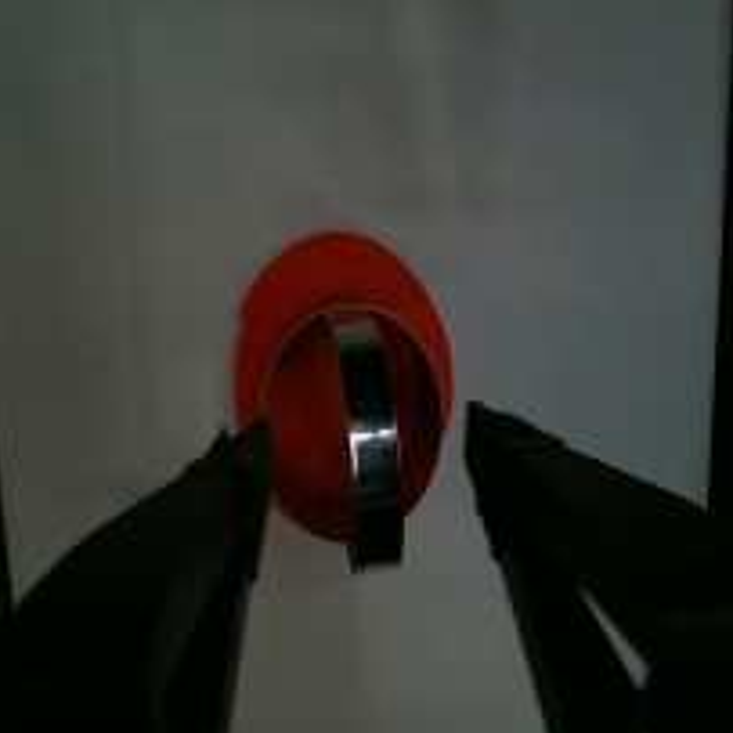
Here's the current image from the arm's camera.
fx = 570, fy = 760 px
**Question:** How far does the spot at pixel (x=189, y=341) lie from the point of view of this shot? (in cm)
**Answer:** Close to 20.5 centimetres.

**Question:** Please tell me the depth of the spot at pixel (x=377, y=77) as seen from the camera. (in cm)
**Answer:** Its depth is about 20.4 centimetres.

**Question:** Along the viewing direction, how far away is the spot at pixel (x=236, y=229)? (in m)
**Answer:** Its depth is about 0.203 metres.

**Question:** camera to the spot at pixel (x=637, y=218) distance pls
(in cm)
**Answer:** About 22.6 centimetres from the camera.

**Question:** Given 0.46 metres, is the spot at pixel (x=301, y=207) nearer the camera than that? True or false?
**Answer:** true

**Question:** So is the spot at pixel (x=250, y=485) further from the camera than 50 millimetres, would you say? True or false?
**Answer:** true

